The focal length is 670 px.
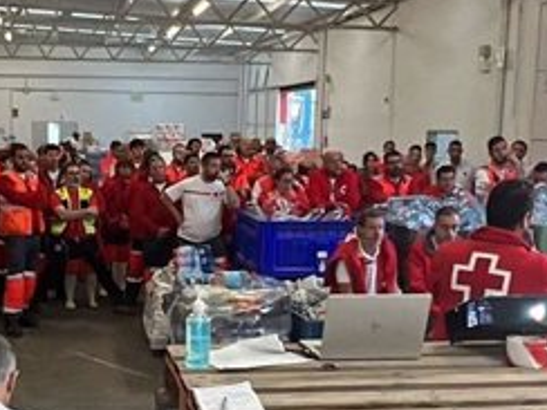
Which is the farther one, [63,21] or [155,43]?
[155,43]

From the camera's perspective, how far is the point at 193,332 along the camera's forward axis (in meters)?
2.43

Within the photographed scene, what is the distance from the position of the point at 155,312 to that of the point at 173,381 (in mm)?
2977

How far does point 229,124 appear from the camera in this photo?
28.1 metres

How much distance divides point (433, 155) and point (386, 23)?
5.99 m

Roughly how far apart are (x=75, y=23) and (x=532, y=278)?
18.0 m

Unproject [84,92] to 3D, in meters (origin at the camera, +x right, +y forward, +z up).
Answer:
(-7.49, 25.15, 4.40)

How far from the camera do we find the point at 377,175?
8.87 m

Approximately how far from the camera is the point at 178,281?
4.98m

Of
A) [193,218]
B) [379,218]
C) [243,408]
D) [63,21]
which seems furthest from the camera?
[63,21]

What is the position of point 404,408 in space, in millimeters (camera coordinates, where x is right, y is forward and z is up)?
(388, 2199, -624)

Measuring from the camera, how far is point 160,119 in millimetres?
26921

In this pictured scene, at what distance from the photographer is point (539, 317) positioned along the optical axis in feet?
9.04

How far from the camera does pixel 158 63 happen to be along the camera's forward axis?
86.3 ft

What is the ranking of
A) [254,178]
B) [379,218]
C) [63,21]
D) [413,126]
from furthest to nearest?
1. [63,21]
2. [413,126]
3. [254,178]
4. [379,218]

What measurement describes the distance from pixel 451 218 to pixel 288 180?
79.4 inches

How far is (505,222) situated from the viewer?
3340mm

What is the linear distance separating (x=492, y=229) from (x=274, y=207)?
3.82m

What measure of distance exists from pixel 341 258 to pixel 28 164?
364 centimetres

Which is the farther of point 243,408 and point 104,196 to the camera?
point 104,196

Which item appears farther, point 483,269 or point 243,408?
point 483,269

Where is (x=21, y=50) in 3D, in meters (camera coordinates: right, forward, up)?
(-9.83, 24.43, 5.99)

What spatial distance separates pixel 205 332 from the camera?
2.44 metres
